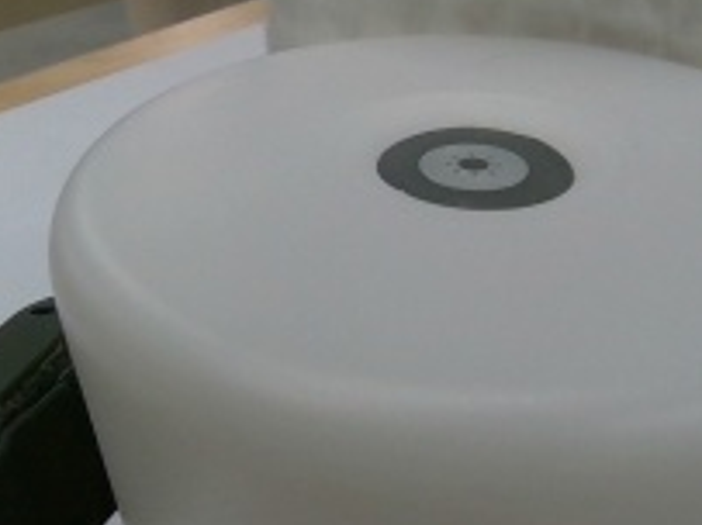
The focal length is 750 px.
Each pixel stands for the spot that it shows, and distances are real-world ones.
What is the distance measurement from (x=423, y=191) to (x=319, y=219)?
0.010 metres

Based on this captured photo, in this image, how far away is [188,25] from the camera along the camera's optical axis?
1.706 feet

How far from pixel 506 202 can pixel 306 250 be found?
19 millimetres

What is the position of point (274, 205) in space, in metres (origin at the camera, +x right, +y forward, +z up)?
(-0.006, 0.064, 0.005)

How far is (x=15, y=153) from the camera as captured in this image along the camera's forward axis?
1.163 feet

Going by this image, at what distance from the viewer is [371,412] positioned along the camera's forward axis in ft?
0.159

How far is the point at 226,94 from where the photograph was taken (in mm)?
81

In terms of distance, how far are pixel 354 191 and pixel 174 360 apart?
0.073 ft

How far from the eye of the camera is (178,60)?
44.3cm

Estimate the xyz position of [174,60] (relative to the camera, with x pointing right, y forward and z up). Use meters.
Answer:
(-0.101, 0.443, 0.116)

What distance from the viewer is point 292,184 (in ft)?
0.218

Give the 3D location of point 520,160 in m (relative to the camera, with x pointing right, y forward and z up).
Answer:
(0.016, 0.071, 0.010)

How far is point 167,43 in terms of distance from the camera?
48.9cm

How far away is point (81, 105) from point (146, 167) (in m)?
0.356

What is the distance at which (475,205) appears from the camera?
64mm

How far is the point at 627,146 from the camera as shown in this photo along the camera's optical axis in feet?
0.238

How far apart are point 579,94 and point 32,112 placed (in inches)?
14.41
